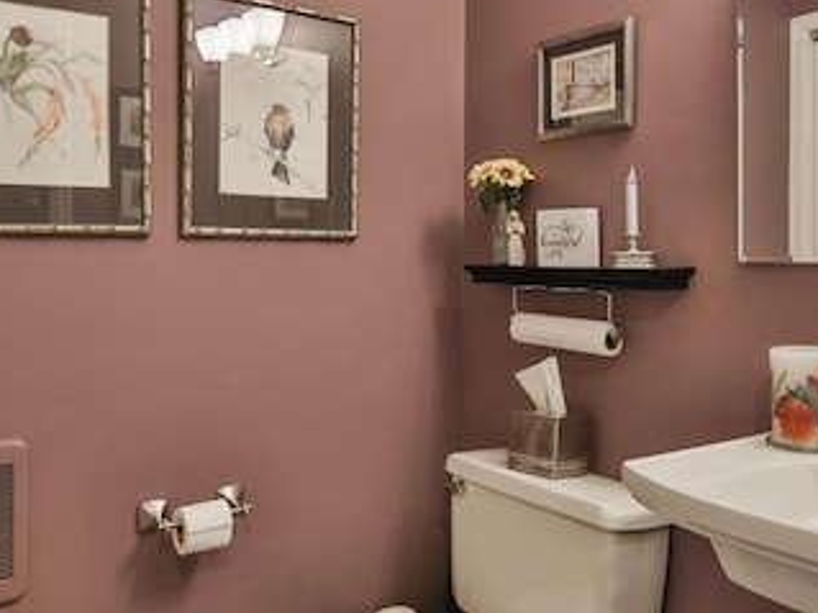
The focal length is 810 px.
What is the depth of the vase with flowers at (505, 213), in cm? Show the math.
Edge pixels: (501, 156), (501, 264)
Physical size ≈ 26.6 cm
Apparent size = 264 − 156 = 108 px
Depth = focal length × physical size / apparent size = 810 × 26.6 / 108 = 199.5 cm
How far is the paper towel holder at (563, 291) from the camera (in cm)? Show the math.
Edge pixels: (511, 295), (614, 306)
Physical size ≈ 23.4 cm
Apparent size = √((614 − 511)² + (306 − 295)²) = 104 px
Depth = focal length × physical size / apparent size = 810 × 23.4 / 104 = 182.2 cm
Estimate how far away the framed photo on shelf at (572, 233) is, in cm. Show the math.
Edge pixels: (534, 237), (601, 237)
Physical size ≈ 15.8 cm
Apparent size = 601 − 534 = 67 px
Depth = focal length × physical size / apparent size = 810 × 15.8 / 67 = 191.0 cm
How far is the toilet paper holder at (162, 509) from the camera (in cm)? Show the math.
Edge pixels: (136, 515), (248, 500)
Physical size ≈ 24.3 cm
Apparent size = √((248 − 136)² + (515 − 500)²) = 113 px
Depth = focal length × physical size / apparent size = 810 × 24.3 / 113 = 174.2 cm
